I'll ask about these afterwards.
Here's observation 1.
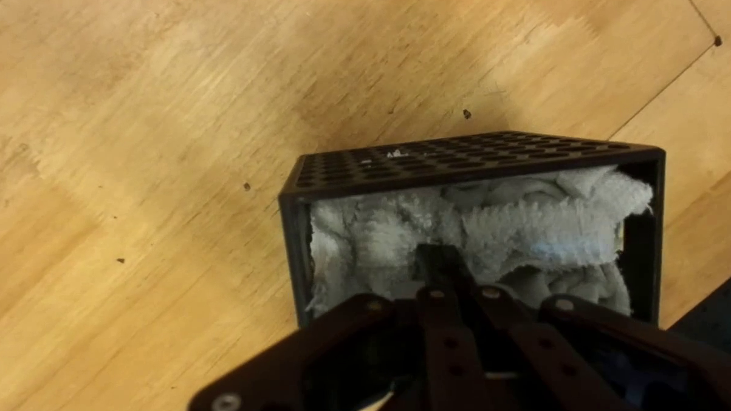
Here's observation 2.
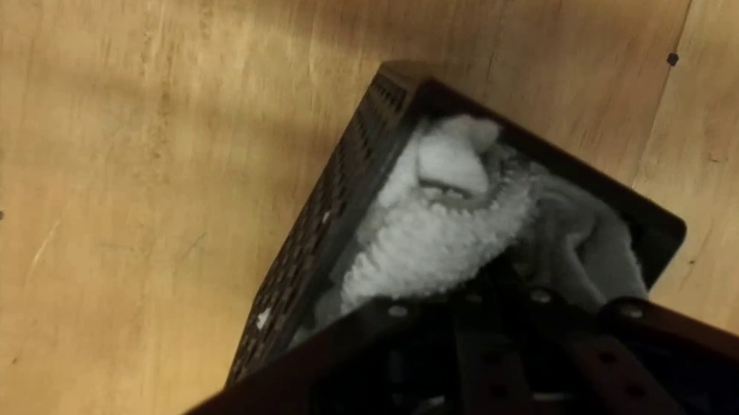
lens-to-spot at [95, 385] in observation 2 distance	11.7 inches
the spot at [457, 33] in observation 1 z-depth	10.8 inches
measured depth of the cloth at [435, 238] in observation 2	4.9 inches
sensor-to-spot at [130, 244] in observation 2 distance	10.8 inches
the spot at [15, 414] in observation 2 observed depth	11.8 inches
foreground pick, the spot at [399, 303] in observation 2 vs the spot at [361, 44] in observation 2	the spot at [399, 303] in observation 2
